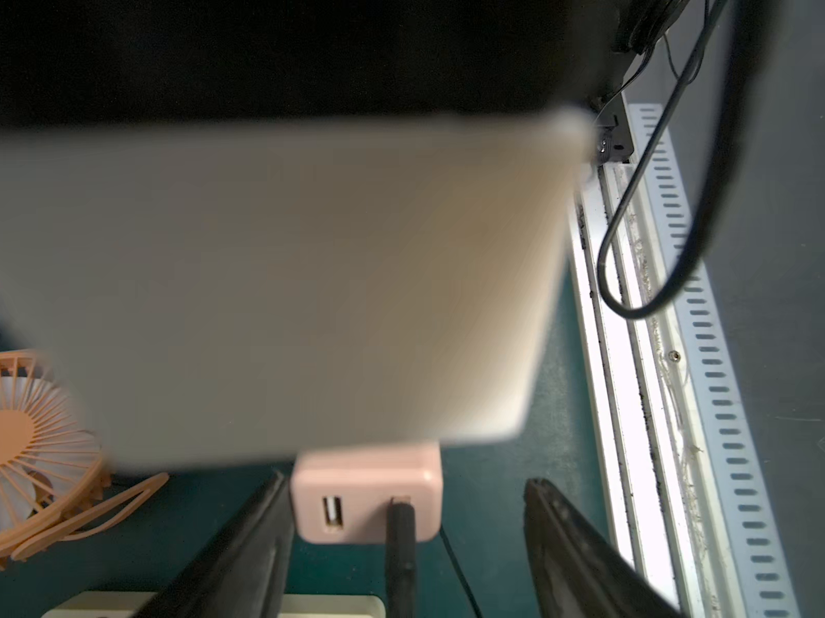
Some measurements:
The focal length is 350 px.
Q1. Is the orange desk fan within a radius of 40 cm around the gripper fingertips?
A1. yes

